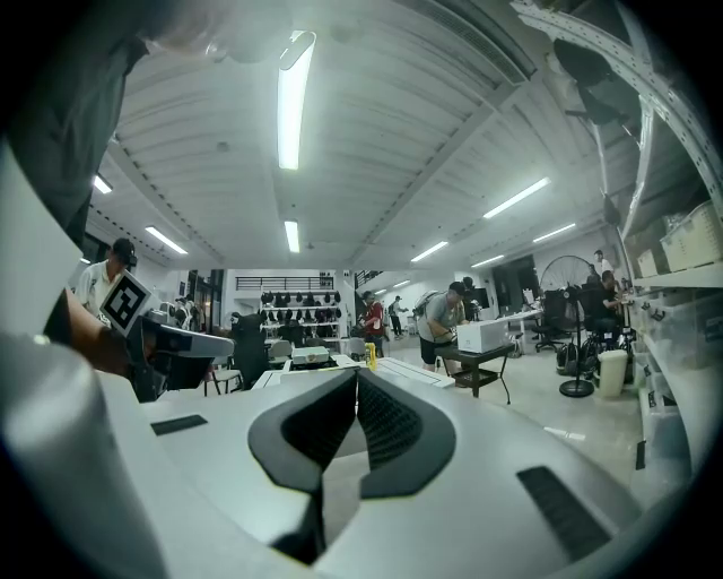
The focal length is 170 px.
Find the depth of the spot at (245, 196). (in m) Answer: Maybe 2.053 m.
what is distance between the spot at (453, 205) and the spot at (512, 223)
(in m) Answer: About 1.766 m.
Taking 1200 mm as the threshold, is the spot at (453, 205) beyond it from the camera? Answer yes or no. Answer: Yes
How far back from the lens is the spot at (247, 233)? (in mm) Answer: The depth is 3006 mm.
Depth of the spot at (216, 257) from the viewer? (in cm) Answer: It's 349.7 cm away.
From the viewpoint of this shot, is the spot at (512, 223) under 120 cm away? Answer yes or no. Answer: No
